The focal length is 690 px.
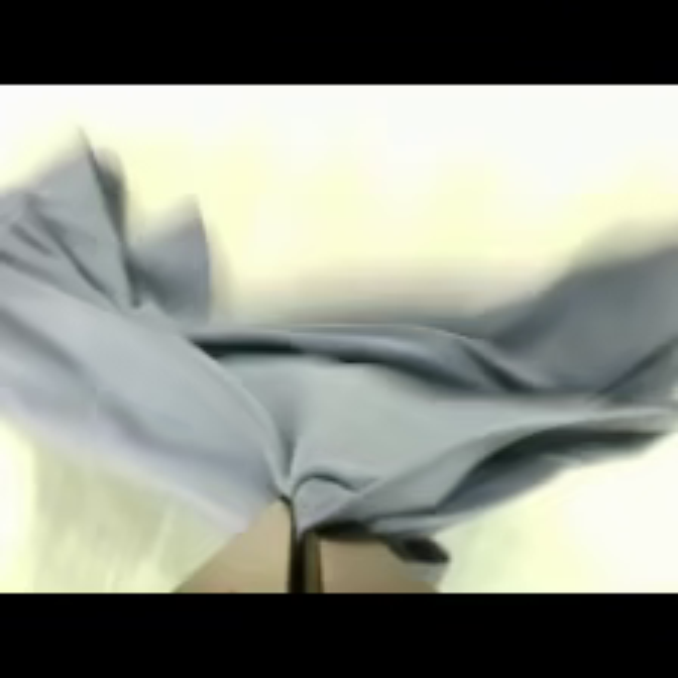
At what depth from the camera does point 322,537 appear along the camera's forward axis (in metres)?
0.162

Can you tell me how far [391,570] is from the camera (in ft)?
0.461
